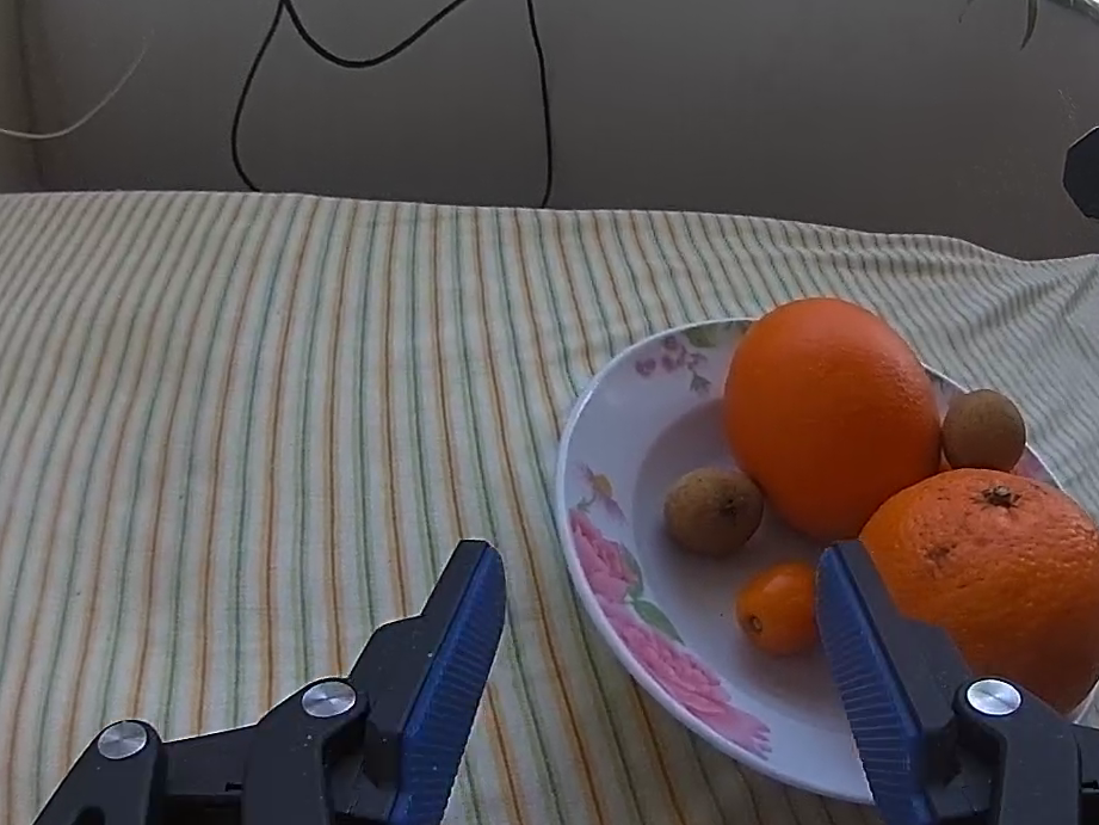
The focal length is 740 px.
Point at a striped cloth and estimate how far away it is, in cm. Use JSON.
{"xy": [221, 428], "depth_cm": 20.8}
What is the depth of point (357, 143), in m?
0.485
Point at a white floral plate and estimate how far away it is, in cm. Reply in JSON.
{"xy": [646, 422], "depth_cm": 22.9}
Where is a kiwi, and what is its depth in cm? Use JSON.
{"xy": [711, 509], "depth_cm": 20.4}
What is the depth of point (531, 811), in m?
0.148
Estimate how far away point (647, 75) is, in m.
0.516
